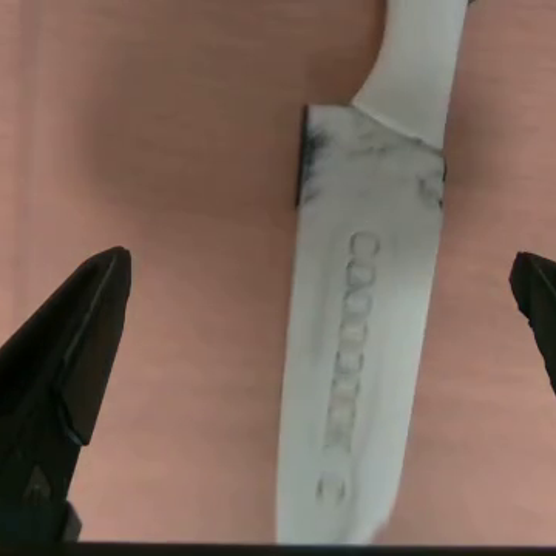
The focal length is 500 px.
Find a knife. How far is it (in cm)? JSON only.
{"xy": [371, 184], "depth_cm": 17.4}
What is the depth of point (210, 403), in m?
0.193
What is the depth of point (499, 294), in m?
0.192
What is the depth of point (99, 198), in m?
0.186
